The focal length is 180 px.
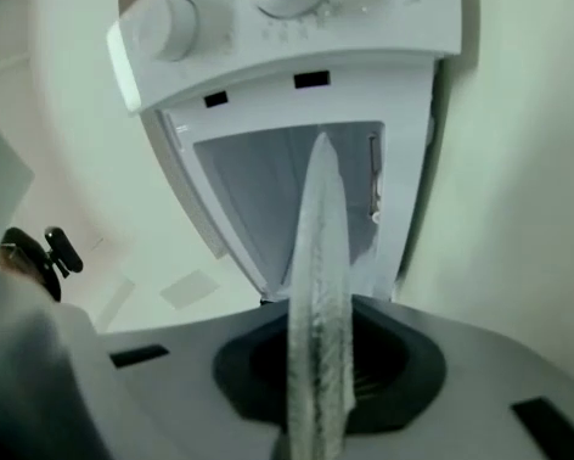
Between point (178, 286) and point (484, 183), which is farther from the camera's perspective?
point (178, 286)

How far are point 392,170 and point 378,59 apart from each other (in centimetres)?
8.5

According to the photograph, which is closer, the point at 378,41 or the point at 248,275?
the point at 378,41

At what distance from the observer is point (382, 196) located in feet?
0.478

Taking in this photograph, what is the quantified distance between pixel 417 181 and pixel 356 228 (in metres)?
0.306

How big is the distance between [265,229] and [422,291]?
243mm

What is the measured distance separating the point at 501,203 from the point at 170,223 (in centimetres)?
88.1

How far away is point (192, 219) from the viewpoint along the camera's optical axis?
2.232 feet

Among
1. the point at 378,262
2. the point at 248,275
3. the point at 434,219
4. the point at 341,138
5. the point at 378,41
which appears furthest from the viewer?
the point at 341,138

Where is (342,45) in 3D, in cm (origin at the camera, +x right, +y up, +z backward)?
(2.1, 8.6, -5.8)

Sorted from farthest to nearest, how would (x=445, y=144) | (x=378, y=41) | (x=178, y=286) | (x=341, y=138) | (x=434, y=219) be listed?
(x=178, y=286)
(x=341, y=138)
(x=434, y=219)
(x=445, y=144)
(x=378, y=41)

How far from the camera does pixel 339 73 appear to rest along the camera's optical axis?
0.283 feet

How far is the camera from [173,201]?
62.3cm

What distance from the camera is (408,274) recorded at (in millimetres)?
214

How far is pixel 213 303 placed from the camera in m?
0.816

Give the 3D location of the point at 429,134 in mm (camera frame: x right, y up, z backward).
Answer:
(108, 73, -101)

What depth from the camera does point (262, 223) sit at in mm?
299

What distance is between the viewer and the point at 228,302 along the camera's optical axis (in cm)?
80.0

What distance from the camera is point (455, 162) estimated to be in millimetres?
85

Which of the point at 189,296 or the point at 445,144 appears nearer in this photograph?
the point at 445,144

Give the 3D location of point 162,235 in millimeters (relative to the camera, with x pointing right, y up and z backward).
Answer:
(-576, -37, -812)

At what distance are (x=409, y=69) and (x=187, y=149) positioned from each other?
198 millimetres

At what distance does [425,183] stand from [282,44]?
0.542ft
